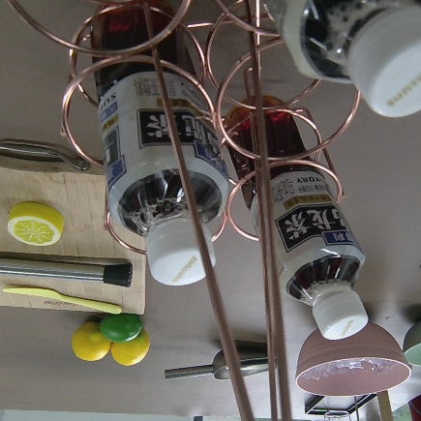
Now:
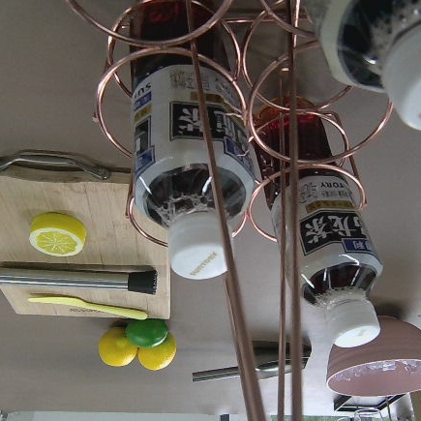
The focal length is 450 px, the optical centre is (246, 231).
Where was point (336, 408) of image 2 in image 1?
[306, 411]
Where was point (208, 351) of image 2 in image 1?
[181, 349]
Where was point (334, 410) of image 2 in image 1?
[304, 413]
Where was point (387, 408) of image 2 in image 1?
[356, 412]
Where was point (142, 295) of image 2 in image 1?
[117, 288]
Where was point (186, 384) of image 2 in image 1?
[159, 383]
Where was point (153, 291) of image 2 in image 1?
[128, 284]
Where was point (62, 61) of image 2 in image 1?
[46, 54]
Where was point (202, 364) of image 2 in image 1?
[175, 361]
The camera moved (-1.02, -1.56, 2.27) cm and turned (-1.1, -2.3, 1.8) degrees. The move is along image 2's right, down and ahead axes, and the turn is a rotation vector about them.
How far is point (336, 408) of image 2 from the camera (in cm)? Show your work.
Match in image 1: (306, 411)
Lens distortion: small
With the camera's turn undone = (306, 411) rotated by (1.1, 2.3, -1.8) degrees = (329, 400)
Disparity in y = 400 − 408 = -8 px, too small to triangulate
Depth ≈ 122.6 cm
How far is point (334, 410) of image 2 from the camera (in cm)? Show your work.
Match in image 1: (304, 413)
Lens distortion: small
With the camera's turn undone = (304, 413) rotated by (1.1, 2.3, -1.8) degrees = (328, 402)
Disparity in y = 402 − 410 = -8 px, too small to triangulate
Depth ≈ 125.0 cm
